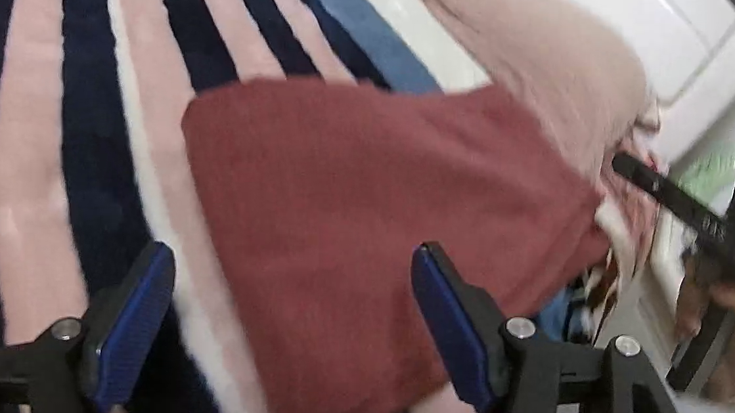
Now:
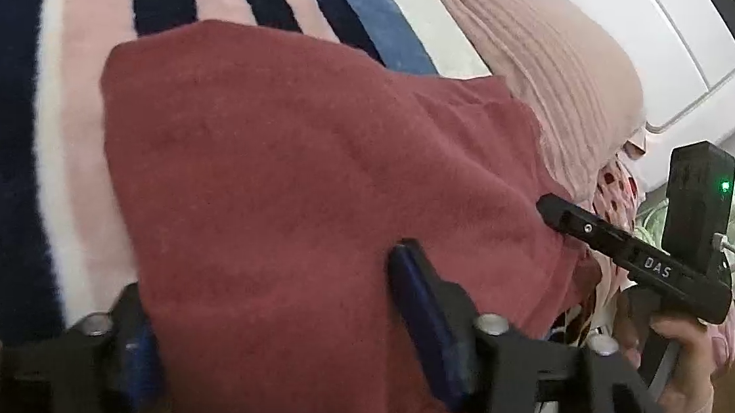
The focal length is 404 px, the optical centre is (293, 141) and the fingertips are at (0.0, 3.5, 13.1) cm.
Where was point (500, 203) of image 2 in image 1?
[503, 190]
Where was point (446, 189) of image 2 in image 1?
[454, 186]
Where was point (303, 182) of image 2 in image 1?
[338, 196]
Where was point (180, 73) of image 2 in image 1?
[234, 119]
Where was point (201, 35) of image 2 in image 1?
[245, 89]
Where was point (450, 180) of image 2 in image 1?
[457, 180]
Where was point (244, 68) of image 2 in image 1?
[282, 113]
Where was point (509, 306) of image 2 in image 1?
[513, 271]
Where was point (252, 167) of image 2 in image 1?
[298, 188]
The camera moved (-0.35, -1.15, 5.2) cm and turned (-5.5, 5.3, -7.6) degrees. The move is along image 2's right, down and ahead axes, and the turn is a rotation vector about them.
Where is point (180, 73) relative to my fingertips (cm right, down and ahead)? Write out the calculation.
Same point in image 1: (234, 119)
Lens distortion: too large to triangulate
Depth ≈ 12.7 cm
Right of the camera ≈ -3.7 cm
Down from the camera ≈ -2.2 cm
Offset = (right, down, depth) - fingertips = (-3.7, -2.2, 12.7) - (0.0, 3.5, 13.1) = (-3.7, -5.7, -0.4) cm
Between the fingers? no
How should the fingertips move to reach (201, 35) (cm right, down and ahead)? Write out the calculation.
Same point in image 1: (245, 89)
Lens distortion: too large to triangulate
Depth ≈ 13.5 cm
Right of the camera ≈ -3.2 cm
Down from the camera ≈ -3.7 cm
Offset = (right, down, depth) - fingertips = (-3.2, -3.7, 13.5) - (0.0, 3.5, 13.1) = (-3.2, -7.2, 0.4) cm
Between the fingers? no
